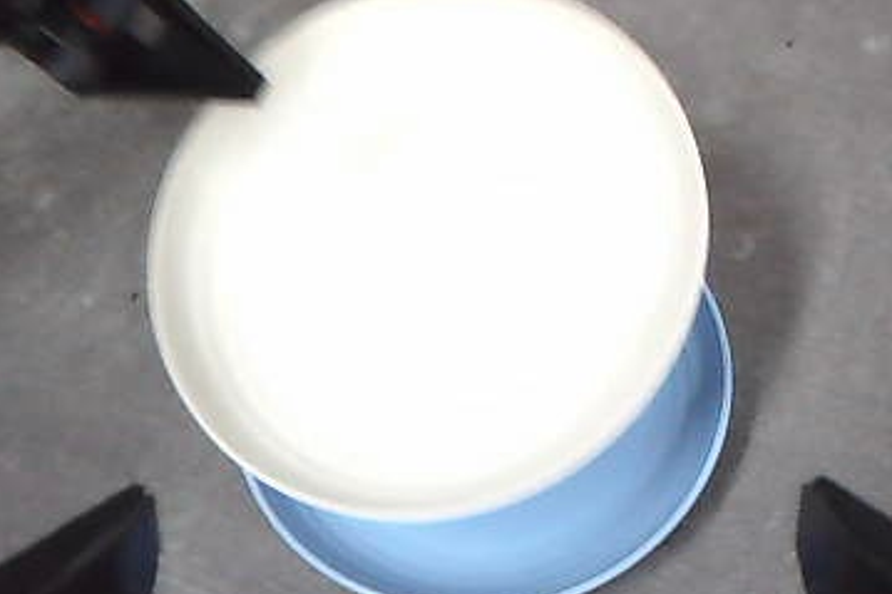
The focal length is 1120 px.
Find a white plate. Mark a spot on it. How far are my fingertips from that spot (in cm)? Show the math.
Where the fingertips would meet: at (485, 519), depth: about 12.3 cm
White plate: at (426, 259), depth: about 39.0 cm
Ahead = object depth - fingertip depth = 39.0 - 12.3 = 26.7 cm
Right of the fingertips: about -1.9 cm
Down from the fingertips: about -2.6 cm
Straight-line distance = sqrt(ahead^2 + right^2 + down^2) = sqrt(26.7^2 + (-1.9)^2 + (-2.6)^2) = 26.9 cm
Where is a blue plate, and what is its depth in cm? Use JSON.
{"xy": [520, 557], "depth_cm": 42.0}
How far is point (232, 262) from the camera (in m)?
0.391
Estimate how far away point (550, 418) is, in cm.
36.0
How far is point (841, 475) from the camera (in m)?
0.431
